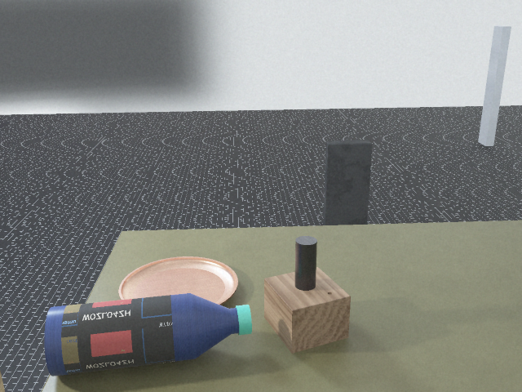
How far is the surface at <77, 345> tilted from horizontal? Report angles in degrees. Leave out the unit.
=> 67
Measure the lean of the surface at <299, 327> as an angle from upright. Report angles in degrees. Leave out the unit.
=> 0
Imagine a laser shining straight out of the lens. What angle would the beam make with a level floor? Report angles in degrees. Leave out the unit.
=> 20
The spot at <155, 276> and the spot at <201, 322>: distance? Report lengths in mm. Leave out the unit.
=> 203
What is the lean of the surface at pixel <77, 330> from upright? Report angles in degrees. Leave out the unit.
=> 47
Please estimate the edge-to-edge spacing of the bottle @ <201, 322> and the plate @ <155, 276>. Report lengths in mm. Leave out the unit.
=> 24
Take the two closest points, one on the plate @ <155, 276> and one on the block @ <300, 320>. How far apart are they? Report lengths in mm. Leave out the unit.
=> 49
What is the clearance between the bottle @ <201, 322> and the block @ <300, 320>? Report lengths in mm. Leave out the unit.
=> 31
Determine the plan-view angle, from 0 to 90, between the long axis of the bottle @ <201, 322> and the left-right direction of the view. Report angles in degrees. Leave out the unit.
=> 10
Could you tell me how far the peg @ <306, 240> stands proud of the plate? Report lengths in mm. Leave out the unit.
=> 54
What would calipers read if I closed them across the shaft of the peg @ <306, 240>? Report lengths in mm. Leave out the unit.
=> 23
